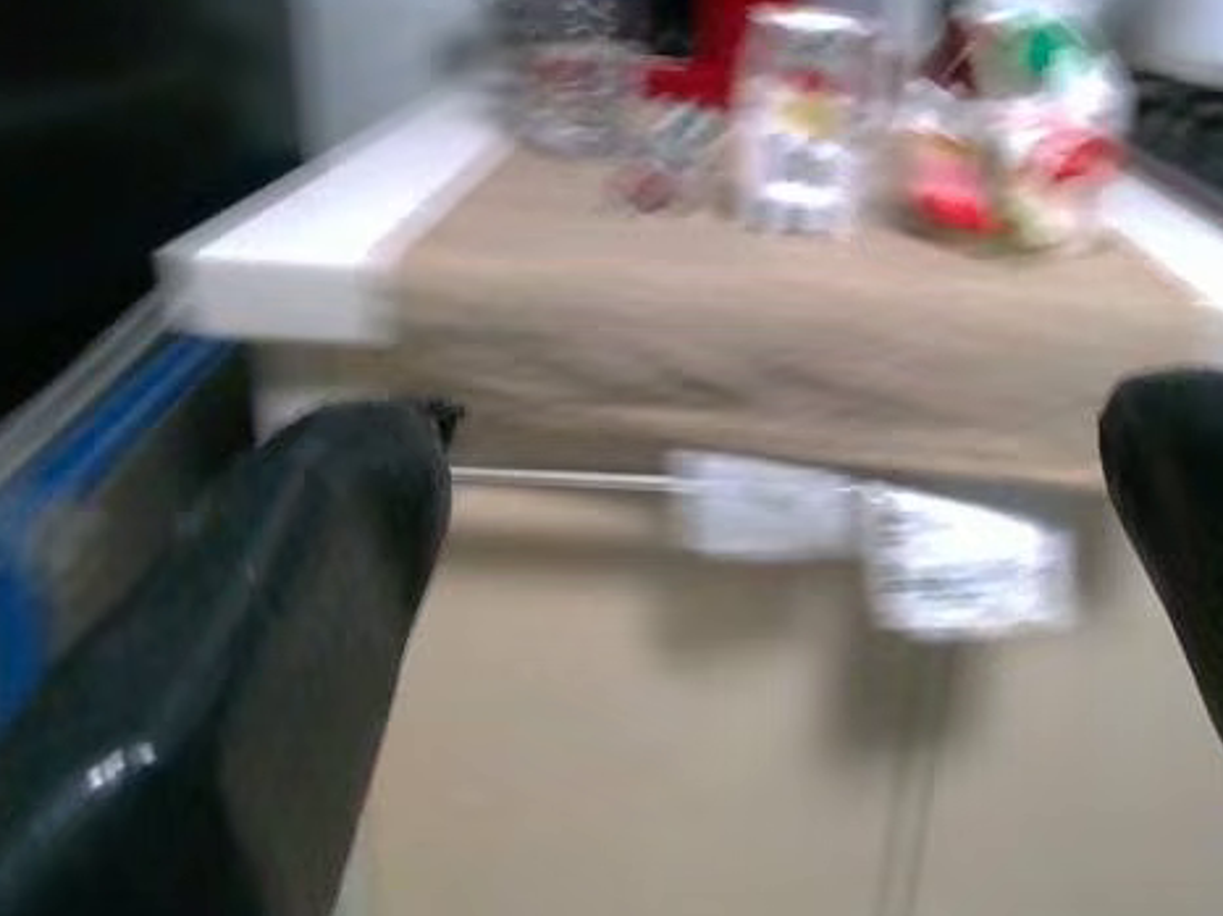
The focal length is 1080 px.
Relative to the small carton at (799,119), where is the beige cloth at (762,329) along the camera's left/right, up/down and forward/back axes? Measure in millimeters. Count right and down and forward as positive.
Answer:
(-19, 93, -49)
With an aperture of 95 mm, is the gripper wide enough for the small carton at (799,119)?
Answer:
yes
